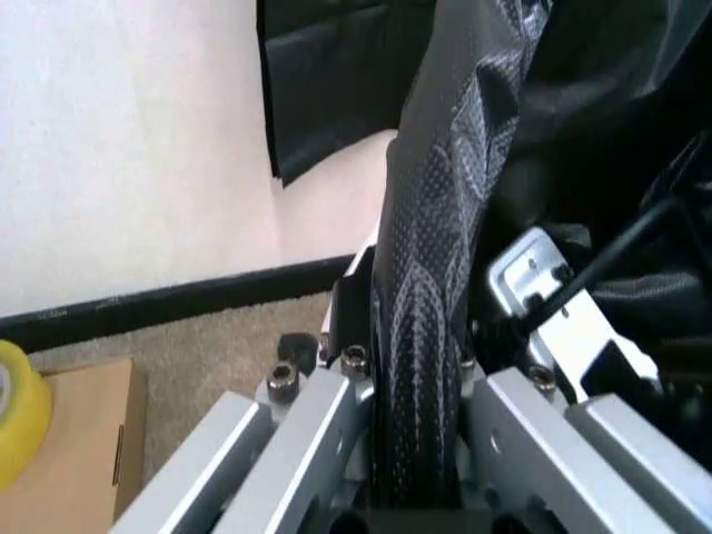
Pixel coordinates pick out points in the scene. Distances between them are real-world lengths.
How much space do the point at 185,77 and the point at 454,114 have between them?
358 millimetres

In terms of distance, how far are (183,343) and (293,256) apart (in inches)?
7.12

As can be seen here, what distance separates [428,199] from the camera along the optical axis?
3.25 inches

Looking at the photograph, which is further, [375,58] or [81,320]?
[81,320]

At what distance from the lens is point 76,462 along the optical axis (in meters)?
0.37

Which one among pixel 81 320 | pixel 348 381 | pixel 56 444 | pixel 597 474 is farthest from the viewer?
pixel 81 320

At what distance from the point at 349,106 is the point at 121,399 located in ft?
1.17

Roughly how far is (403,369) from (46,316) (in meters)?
0.56

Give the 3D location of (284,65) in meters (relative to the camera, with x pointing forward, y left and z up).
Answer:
(0.324, 0.062, 0.138)

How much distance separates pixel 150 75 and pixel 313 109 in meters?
0.16

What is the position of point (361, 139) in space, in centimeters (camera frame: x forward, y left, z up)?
(43.1, -0.9, 11.7)

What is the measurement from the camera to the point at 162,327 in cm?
51.8

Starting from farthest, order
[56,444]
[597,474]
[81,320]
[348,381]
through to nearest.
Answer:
[81,320], [56,444], [348,381], [597,474]

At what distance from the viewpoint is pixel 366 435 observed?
0.299ft

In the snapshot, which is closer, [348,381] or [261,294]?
[348,381]

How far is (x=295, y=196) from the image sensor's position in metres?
0.48

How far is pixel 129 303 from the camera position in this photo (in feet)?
1.60

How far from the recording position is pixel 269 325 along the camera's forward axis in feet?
1.79

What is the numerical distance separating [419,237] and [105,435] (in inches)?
17.08

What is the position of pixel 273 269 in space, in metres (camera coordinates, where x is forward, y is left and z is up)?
(0.537, 0.120, 0.000)

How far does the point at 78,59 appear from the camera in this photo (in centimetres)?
32.6

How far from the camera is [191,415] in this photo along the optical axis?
0.46 m

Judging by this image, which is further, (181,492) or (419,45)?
(419,45)
